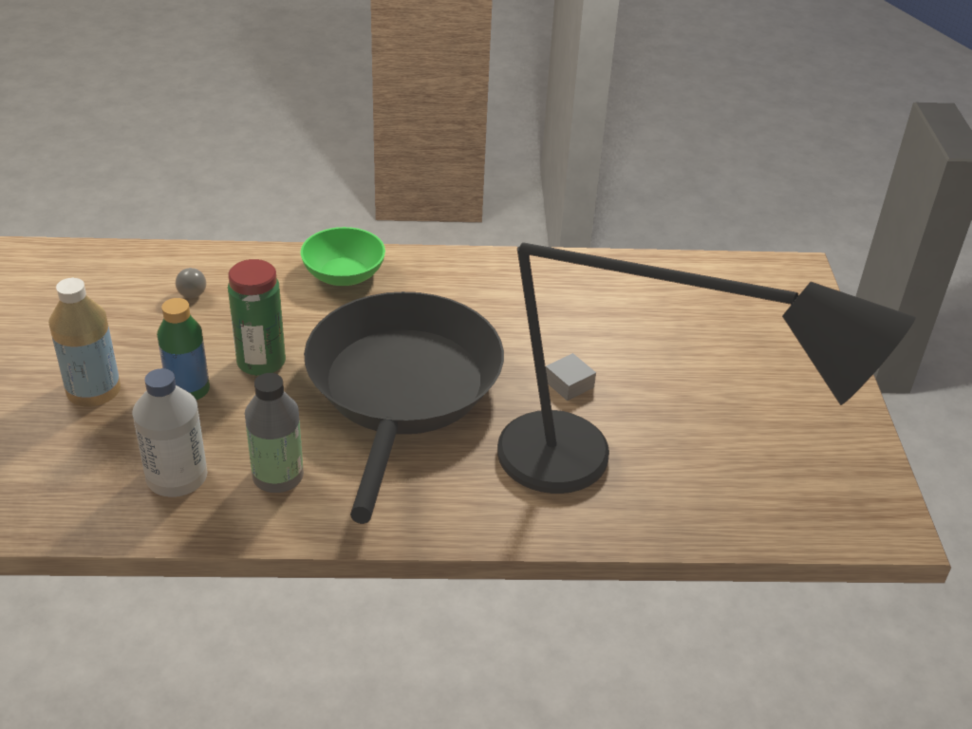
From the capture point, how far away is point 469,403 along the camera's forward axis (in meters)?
1.402

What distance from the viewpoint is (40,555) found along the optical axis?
1.265 m

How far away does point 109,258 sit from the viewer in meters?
1.663

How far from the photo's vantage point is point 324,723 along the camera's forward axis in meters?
2.052

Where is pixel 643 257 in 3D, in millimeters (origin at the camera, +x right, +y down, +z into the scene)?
(220, -150, 1715)

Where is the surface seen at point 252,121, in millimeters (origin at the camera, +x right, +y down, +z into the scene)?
(-679, -706, 3559)

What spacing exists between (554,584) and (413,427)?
0.981 metres

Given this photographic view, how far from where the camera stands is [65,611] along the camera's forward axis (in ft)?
7.234

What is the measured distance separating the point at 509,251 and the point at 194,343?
50.0cm

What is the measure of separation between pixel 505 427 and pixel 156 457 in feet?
1.289

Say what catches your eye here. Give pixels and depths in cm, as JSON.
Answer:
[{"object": "ball", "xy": [191, 283], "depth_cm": 157.6}, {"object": "jar", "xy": [256, 317], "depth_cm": 142.6}]

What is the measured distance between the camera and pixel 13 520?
1.300 metres

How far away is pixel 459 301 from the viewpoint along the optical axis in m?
1.622

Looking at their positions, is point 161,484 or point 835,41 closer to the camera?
point 161,484

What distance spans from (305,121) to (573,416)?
236.3cm

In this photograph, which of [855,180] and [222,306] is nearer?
[222,306]

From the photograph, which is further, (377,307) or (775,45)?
(775,45)

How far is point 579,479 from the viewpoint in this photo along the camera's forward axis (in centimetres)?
135.6
